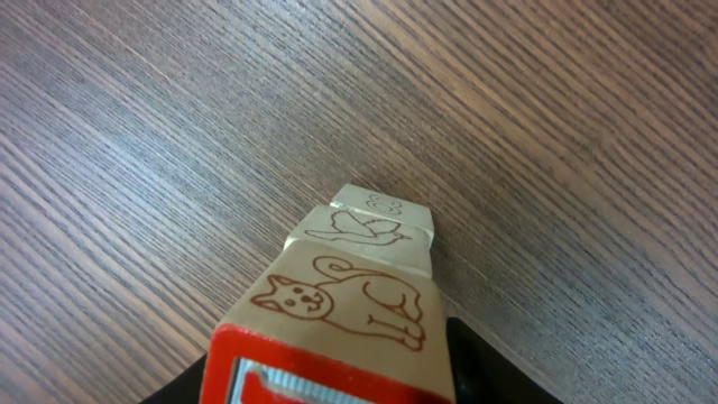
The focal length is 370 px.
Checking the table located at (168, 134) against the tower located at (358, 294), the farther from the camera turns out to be the table.
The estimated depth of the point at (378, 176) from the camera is 12.9 centimetres.
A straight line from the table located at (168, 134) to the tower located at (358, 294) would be 11.0 centimetres long.
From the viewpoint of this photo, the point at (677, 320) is 12.6 centimetres away.
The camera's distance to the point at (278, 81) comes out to 12.6 centimetres.
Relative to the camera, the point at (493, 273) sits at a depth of 13.1 centimetres.
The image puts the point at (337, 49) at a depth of 12.1 centimetres.
